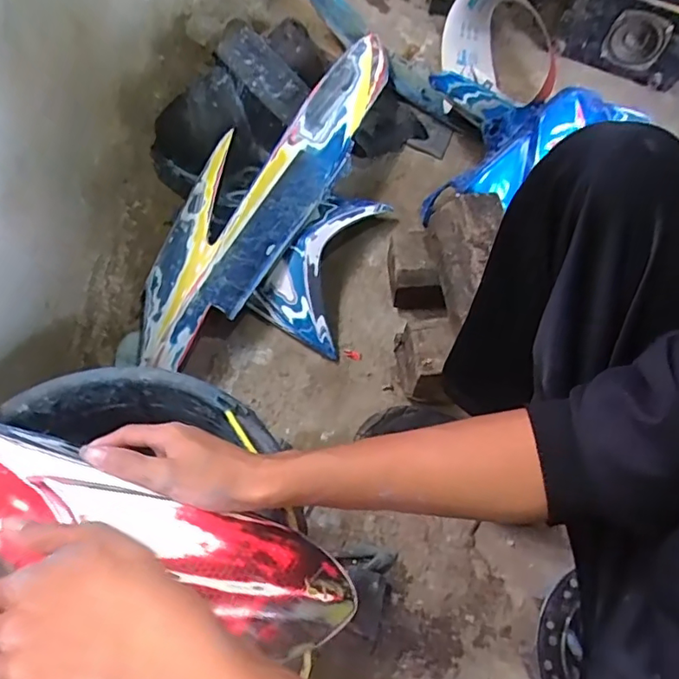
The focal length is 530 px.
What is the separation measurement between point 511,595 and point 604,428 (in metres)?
0.42

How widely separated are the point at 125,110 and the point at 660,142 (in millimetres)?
816

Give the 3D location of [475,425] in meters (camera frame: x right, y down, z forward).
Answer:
(0.098, 0.062, 0.383)

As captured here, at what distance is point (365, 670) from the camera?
0.63m

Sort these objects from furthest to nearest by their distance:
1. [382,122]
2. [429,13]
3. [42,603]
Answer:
1. [429,13]
2. [382,122]
3. [42,603]

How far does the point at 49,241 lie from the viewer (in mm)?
715

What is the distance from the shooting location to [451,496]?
1.227ft

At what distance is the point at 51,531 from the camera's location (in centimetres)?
32.0

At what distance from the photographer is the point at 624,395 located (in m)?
0.33

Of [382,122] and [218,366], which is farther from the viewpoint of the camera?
[382,122]

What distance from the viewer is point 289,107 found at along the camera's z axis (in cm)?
84.6

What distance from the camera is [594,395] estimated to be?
36.0 cm

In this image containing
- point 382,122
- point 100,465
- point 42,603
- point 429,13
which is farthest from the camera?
point 429,13

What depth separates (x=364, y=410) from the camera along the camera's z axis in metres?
0.75

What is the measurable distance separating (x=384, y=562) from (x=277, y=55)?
75.6 centimetres

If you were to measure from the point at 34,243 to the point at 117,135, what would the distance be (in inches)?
11.14

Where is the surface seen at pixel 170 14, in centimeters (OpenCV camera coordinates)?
(-32.3, -62.0, 101.9)

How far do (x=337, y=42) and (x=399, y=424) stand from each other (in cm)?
70.8

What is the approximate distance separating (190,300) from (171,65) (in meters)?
0.54

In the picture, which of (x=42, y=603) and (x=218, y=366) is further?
(x=218, y=366)

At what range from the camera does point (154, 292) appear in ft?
2.34

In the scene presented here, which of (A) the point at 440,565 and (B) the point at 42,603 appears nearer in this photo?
(B) the point at 42,603

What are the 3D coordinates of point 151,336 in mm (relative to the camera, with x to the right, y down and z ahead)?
(-240, -4, 684)
